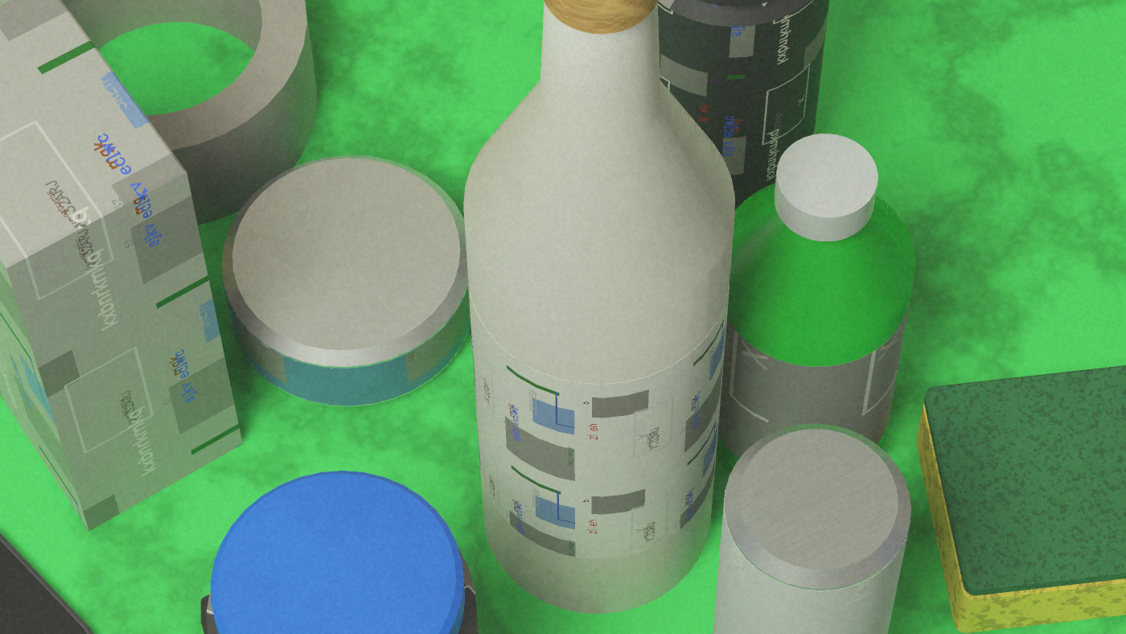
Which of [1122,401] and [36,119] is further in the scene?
[1122,401]

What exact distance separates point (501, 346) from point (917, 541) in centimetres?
20.2

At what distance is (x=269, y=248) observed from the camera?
1.00 metres

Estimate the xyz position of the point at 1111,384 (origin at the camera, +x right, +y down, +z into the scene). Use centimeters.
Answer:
(18.0, 2.2, 96.6)

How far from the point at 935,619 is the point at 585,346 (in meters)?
0.20

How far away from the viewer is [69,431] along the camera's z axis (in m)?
0.93

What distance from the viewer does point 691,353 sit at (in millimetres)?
841

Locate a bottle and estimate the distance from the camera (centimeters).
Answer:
[814,300], 88.9 centimeters

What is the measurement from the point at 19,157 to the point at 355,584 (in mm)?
166

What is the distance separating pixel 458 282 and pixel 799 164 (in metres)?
0.16

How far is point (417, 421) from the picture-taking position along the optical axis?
39.40 inches

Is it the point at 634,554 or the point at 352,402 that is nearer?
the point at 634,554

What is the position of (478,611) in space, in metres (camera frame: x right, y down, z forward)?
(-0.028, 0.096, 0.964)

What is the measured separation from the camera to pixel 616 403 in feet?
2.77

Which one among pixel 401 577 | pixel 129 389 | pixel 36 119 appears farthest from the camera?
pixel 129 389

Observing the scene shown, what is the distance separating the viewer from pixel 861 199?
867mm

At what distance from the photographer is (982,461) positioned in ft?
3.12

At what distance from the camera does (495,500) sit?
0.93m
